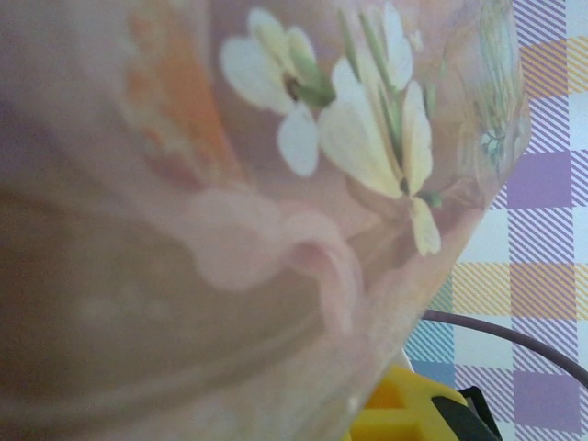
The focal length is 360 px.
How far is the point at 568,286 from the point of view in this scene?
56.0cm

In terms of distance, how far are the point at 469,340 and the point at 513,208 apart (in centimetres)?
23.4

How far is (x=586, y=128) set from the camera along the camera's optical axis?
0.556m

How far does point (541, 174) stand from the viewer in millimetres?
577

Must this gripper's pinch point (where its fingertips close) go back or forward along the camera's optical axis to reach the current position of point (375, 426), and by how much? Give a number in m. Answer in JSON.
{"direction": "back", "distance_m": 0.035}

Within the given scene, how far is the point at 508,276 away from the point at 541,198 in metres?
0.135

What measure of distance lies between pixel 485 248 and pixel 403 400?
0.626m

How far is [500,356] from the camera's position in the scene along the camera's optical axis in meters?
0.592

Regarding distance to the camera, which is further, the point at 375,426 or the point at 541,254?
the point at 541,254

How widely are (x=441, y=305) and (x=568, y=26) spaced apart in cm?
49.4

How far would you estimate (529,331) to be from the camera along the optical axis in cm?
57.8

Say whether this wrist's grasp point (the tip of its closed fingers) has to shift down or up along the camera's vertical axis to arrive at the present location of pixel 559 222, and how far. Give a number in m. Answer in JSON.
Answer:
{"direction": "up", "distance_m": 0.033}

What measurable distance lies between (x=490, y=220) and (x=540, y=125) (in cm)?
17.2

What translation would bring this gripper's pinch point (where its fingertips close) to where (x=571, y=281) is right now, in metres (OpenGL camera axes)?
(0.441, -0.059, -0.466)

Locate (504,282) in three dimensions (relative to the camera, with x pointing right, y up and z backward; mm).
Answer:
(358, -101, -593)

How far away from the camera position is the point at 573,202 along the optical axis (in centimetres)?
56.0

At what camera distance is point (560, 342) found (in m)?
0.562

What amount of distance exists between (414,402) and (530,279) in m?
0.640

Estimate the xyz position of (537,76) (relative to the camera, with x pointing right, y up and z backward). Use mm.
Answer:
(405, 237, -582)

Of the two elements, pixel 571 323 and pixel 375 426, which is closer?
pixel 375 426

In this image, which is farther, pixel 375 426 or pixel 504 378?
pixel 504 378

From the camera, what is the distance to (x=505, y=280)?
592mm

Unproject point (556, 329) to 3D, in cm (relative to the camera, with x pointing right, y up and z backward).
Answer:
(42.3, -17.0, -56.4)

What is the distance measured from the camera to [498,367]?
59.2cm

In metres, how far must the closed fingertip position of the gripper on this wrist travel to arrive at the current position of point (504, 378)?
0.650
